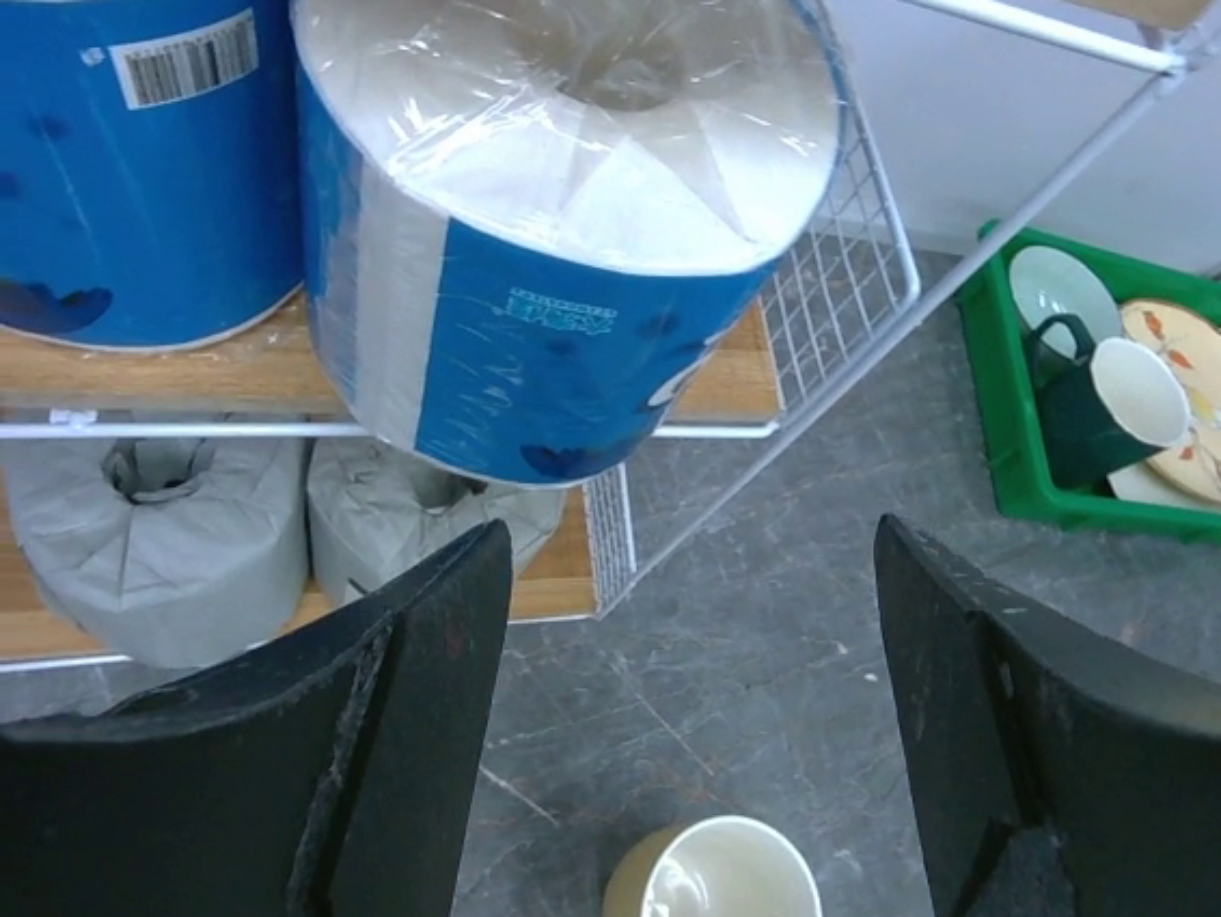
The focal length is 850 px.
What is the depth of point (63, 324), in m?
0.195
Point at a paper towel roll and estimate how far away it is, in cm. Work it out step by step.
Position in the image: (385, 508)
Edges: (309, 523), (559, 523)
Span in pixels = 559 - 309 = 250 px
Real span: about 10.1 cm
Distance = focal length * real span / span in pixels = 850 * 10.1 / 250 = 34.3 cm
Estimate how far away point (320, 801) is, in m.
0.075
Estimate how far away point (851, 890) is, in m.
0.470
